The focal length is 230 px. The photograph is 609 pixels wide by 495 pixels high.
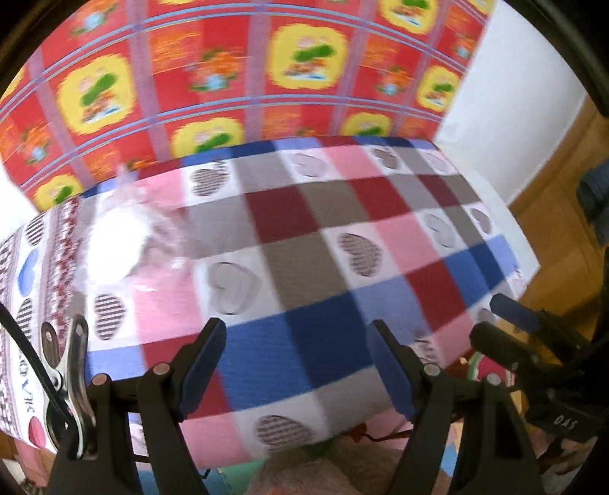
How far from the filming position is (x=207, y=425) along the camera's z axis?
157 mm

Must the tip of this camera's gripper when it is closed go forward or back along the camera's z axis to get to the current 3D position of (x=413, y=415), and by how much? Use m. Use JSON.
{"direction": "back", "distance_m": 0.074}

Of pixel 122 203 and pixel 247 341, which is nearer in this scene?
pixel 247 341

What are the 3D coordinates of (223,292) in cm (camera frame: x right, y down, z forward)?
(-7.1, 3.2, 22.3)

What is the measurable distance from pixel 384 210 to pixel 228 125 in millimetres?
261

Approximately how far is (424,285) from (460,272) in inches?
3.00

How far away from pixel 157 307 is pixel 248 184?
19.0 cm

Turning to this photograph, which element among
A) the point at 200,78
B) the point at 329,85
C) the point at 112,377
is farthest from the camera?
the point at 329,85

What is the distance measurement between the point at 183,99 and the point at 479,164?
0.938m

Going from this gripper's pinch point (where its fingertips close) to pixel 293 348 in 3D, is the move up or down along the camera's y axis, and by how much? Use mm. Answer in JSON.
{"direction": "down", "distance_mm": 46}

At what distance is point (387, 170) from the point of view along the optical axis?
13.58 inches

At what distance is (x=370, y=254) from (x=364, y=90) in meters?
0.285

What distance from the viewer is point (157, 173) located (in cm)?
29.0

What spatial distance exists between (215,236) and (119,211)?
0.439ft

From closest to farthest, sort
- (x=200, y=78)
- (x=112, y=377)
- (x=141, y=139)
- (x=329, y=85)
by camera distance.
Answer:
(x=112, y=377), (x=200, y=78), (x=141, y=139), (x=329, y=85)

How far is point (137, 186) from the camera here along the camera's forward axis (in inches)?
10.80

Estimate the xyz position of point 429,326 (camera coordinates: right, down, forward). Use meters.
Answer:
(0.154, 0.075, 0.226)

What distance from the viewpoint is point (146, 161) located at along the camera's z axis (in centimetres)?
29.4

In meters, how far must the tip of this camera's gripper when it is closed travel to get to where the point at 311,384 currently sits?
0.097

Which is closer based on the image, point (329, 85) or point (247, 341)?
point (247, 341)

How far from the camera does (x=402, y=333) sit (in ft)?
0.721

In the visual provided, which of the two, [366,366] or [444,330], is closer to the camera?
[366,366]

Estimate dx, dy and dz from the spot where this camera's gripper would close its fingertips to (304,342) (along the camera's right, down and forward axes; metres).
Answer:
(0.009, 0.042, 0.077)

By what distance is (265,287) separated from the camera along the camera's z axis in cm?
23.0

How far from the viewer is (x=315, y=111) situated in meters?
0.328

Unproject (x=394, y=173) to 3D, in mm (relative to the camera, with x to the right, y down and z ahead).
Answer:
(167, -144, 344)

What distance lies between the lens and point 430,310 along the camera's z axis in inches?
9.27
